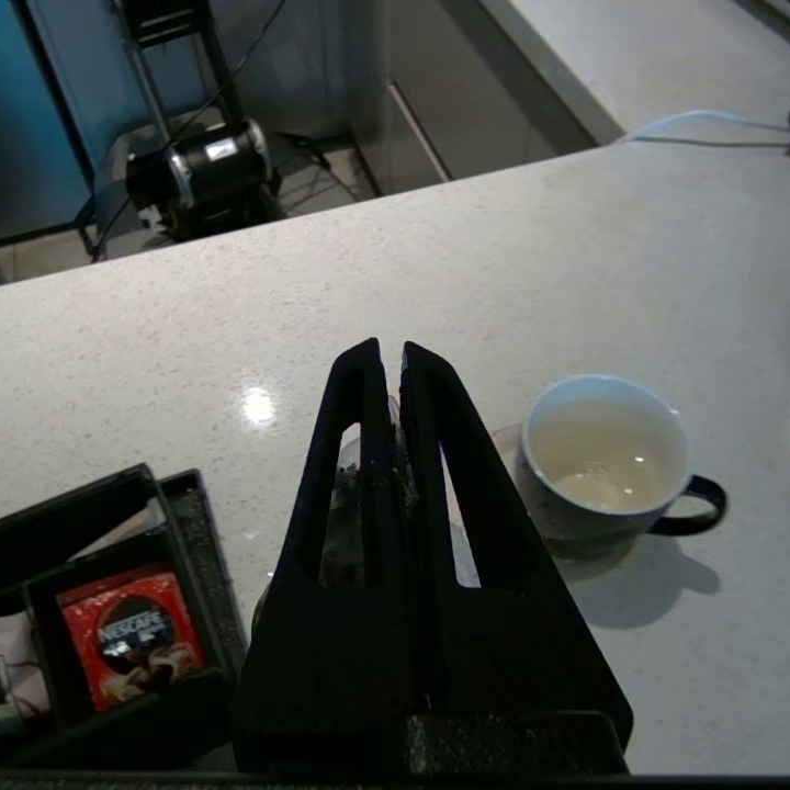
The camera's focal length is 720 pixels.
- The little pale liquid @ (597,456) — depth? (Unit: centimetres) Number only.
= 40.8
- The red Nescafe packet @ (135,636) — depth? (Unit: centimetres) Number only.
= 40.4
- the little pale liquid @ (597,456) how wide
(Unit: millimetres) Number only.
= 80
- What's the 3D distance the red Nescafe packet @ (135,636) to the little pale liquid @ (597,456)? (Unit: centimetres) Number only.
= 28.0
